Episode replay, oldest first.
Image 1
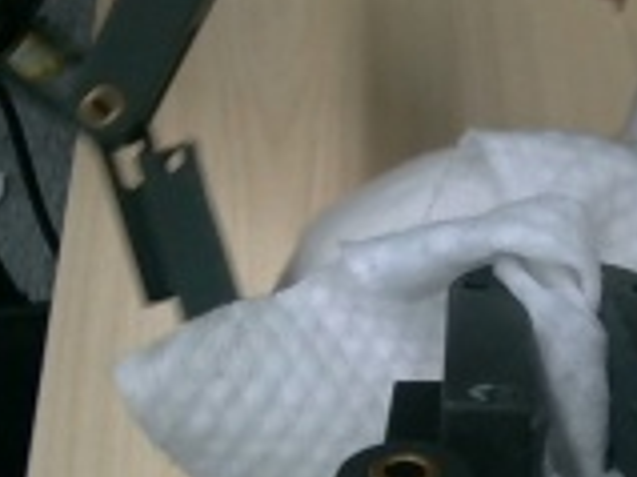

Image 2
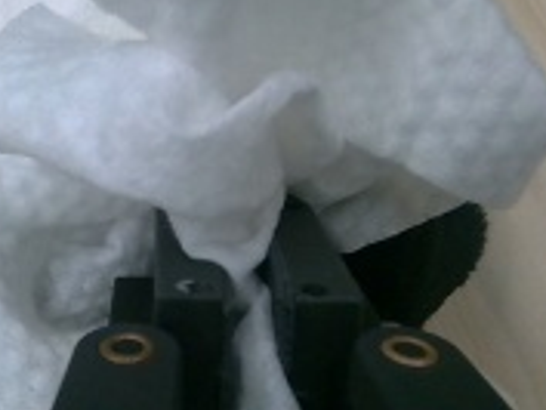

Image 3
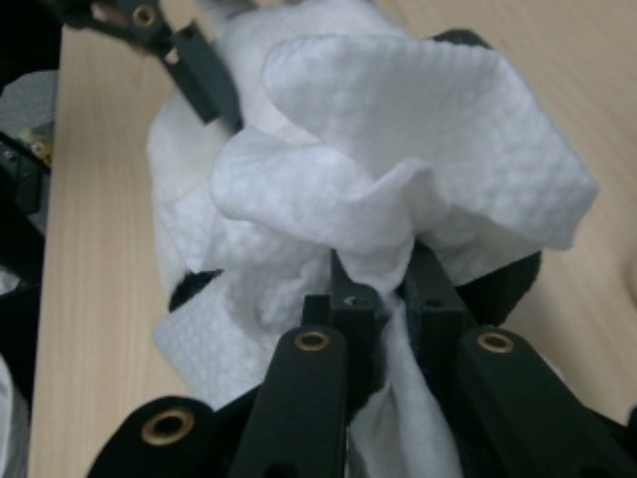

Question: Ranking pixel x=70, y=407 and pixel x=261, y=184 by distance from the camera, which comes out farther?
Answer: Pixel x=70, y=407

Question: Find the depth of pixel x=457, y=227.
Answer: 10 centimetres

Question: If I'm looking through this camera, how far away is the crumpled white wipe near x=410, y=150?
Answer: 9 centimetres

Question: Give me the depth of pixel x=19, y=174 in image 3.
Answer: 125 centimetres

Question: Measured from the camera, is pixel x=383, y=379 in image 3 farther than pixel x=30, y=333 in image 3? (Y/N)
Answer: N

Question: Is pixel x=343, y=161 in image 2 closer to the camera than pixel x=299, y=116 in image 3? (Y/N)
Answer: N

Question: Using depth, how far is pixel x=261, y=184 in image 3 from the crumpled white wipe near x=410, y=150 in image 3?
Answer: 3 centimetres

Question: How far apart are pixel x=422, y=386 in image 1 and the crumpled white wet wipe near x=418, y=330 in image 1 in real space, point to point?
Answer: 2 centimetres

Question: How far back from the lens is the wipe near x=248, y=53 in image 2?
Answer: 9 centimetres

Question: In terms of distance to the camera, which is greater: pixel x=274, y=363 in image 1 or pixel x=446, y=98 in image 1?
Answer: Pixel x=446, y=98 in image 1

